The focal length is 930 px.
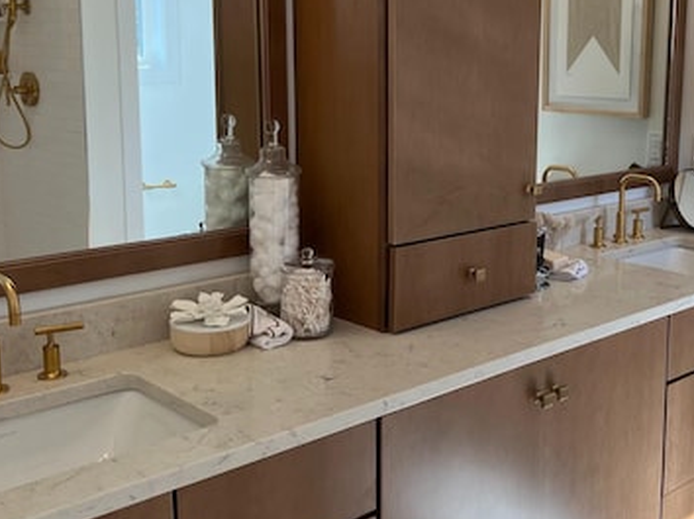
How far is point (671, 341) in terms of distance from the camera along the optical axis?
6.95ft

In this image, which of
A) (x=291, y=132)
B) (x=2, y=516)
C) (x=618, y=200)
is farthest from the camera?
(x=618, y=200)

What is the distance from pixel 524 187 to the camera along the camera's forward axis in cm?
202

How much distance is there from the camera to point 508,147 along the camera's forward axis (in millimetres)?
1968

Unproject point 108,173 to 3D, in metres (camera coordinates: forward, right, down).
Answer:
(1.79, -0.44, -0.16)

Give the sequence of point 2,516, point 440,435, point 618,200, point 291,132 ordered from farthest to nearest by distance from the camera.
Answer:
1. point 618,200
2. point 291,132
3. point 440,435
4. point 2,516

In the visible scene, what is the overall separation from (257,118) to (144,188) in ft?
0.90

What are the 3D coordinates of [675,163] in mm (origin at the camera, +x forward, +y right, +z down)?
(2972, 1090, -317)

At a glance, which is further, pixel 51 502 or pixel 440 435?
pixel 440 435

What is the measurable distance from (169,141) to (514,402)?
33.1 inches

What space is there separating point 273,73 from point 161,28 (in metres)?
0.24

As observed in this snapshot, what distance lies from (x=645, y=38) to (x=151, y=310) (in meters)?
1.77

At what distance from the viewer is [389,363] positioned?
1695 millimetres

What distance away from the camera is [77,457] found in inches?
64.4

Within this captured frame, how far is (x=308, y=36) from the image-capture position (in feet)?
6.24

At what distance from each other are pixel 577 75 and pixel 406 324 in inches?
43.1

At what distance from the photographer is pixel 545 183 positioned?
8.30ft

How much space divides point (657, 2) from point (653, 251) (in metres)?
0.79

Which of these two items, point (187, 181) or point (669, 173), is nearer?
point (187, 181)

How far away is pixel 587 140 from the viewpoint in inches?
104

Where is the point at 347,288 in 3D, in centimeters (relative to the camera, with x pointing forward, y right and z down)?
(192, 0, 6)

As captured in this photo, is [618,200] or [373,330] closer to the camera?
[373,330]

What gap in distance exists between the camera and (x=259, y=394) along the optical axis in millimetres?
1568
